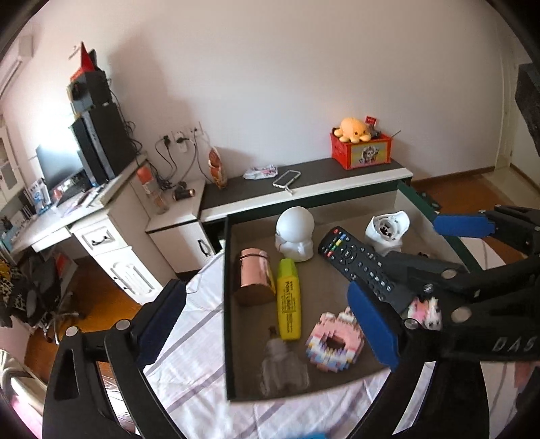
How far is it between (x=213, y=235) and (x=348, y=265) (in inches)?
34.94

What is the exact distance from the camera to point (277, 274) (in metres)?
0.244

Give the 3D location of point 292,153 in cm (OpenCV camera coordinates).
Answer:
(16.5, -40.9, 119.3)

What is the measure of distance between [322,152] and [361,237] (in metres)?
1.056

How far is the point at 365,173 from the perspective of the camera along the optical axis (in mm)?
1012

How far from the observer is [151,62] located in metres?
0.736

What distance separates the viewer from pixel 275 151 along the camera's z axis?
117.0 centimetres

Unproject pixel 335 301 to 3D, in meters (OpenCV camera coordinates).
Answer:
(0.080, 0.089, 0.214)

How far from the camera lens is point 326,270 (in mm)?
249

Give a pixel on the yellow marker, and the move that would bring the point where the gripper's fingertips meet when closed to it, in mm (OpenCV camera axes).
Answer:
(289,299), offset (26, 48, 83)

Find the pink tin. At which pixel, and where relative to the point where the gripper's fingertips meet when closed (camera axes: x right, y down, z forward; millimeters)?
(253, 276), offset (-12, 22, 82)

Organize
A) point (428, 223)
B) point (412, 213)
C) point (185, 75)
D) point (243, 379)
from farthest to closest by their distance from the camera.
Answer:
point (185, 75), point (412, 213), point (428, 223), point (243, 379)

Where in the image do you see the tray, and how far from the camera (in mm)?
(228, 304), 188 mm

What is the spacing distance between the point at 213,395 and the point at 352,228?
0.287 meters

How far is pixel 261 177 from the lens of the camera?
113.7 cm

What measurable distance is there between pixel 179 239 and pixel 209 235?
15.7 centimetres

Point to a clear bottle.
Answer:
(283, 368)

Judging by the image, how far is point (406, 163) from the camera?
130.8 cm

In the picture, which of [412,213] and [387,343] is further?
[412,213]

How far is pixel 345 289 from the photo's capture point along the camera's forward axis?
0.731ft

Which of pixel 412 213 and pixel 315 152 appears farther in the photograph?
pixel 315 152
